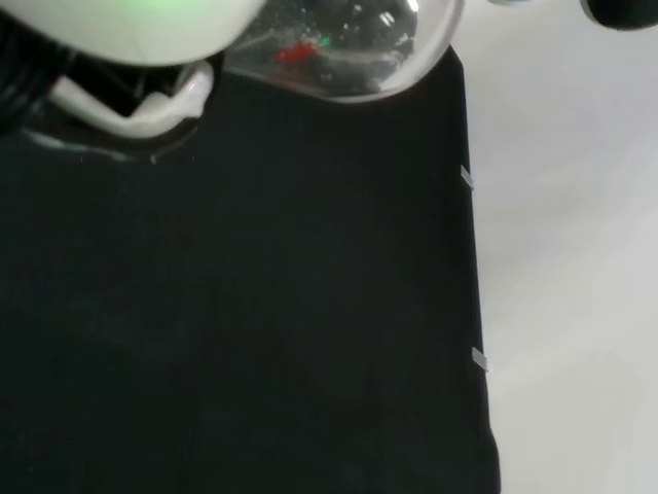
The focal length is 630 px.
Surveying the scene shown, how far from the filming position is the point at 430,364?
680 mm

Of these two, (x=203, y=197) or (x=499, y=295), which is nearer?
(x=203, y=197)

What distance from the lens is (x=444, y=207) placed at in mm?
839

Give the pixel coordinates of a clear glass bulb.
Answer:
(350, 46)

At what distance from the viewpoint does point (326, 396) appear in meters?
0.502

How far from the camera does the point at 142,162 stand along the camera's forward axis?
0.395m

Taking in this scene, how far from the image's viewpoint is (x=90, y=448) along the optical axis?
0.319m

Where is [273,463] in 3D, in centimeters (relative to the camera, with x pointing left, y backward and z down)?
(3.9, -43.0, 14.7)

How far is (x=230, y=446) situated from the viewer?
0.401 meters

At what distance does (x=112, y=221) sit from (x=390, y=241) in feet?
1.184

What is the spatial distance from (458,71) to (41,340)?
88.2cm

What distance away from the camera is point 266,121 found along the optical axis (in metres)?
0.524

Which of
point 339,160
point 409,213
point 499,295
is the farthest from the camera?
point 499,295

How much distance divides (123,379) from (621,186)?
0.697 m

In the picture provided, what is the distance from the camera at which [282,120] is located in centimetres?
54.5

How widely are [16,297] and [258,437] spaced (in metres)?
0.188

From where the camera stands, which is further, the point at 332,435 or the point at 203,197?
the point at 332,435

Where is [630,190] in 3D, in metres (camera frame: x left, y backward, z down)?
(-0.382, -0.810, -0.073)
